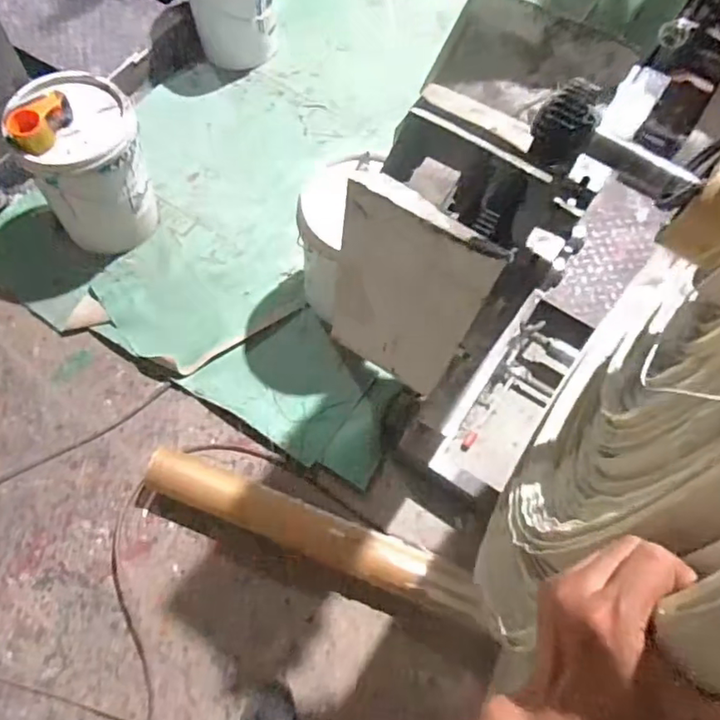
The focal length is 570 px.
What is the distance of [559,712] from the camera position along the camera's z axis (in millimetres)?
306

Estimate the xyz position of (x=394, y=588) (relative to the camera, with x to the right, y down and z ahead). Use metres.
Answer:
(0.071, 0.481, 1.201)

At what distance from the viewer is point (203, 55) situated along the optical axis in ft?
6.601

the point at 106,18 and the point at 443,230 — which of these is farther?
the point at 106,18

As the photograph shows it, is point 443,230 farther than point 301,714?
No

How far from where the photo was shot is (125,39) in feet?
6.382

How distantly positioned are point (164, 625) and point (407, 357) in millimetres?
821

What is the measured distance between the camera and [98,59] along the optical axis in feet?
6.337

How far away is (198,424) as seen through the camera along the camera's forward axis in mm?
1426

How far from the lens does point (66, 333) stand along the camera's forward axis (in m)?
1.535

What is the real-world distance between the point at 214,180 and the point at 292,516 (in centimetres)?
114.1

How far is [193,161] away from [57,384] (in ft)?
2.808

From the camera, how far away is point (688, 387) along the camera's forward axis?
17.73 inches

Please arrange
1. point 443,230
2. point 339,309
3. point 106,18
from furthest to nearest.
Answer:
1. point 106,18
2. point 339,309
3. point 443,230

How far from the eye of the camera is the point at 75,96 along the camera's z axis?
1357 millimetres

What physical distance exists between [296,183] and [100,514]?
3.718 ft

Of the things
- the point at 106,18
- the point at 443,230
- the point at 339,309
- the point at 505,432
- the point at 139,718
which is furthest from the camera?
the point at 106,18

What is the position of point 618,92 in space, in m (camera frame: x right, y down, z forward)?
(0.319, -0.333, 0.736)

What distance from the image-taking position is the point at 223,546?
1.311m

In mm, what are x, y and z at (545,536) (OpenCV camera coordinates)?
(161, 155, 511)

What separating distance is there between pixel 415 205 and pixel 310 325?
0.899 meters

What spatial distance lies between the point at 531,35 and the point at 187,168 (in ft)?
4.424

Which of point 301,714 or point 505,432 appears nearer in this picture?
point 301,714
